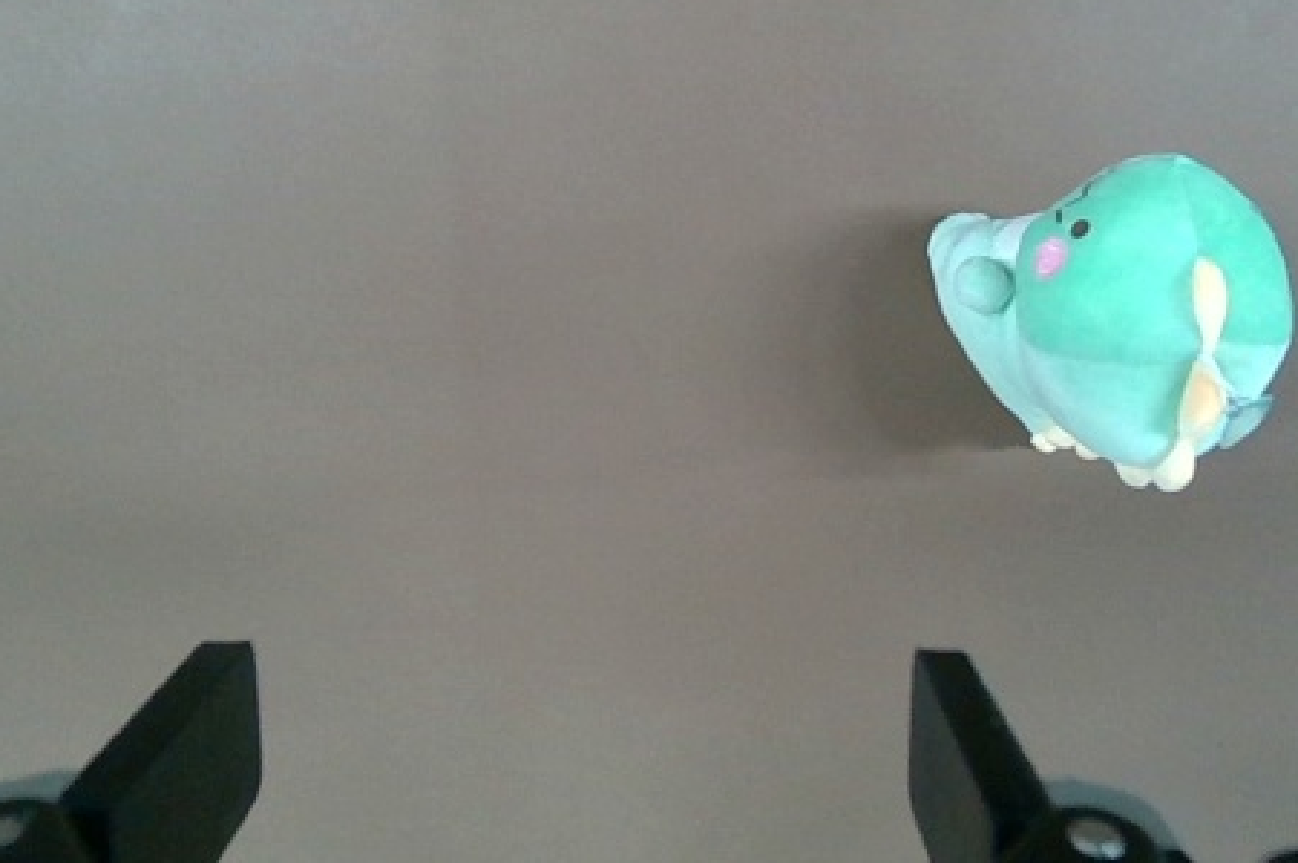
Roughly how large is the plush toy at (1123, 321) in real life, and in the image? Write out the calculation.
Real span ≈ 12.4 cm
Opposite edges: (1082, 187), (1176, 489)
Span in pixels = √((1176 - 1082)² + (489 - 187)²) = 316 px
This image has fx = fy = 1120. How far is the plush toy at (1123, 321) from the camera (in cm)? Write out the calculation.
Distance from the camera = focal length × real span / span in pixels = 1120 × 12.4 / 316 = 43.9 cm
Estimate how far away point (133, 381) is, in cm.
60.4
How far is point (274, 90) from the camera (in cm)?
58.2
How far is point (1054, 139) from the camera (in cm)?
58.5
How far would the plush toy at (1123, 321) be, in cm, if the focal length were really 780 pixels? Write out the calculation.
Distance from the camera = focal length × real span / span in pixels = 780 × 12.4 / 316 = 30.6 cm
